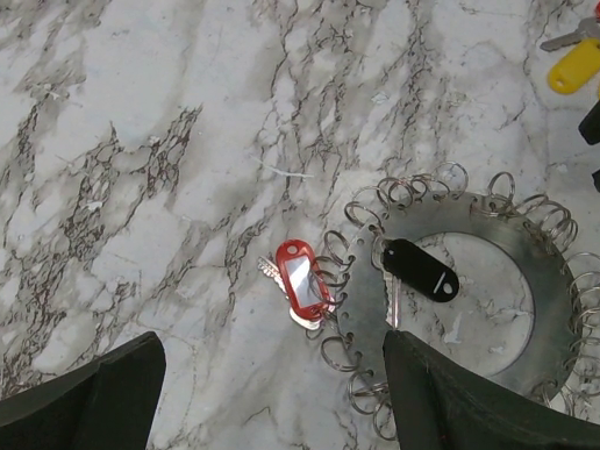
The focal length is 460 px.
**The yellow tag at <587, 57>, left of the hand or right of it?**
right

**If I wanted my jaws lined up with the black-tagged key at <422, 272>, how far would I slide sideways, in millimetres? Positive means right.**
+79

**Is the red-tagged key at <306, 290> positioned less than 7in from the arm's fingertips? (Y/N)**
Y

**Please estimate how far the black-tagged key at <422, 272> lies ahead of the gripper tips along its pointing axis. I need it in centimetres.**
8.8

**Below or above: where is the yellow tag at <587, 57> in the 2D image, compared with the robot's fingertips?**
above

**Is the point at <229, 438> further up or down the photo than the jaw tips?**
down

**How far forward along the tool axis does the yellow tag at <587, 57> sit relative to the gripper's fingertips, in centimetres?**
22.9

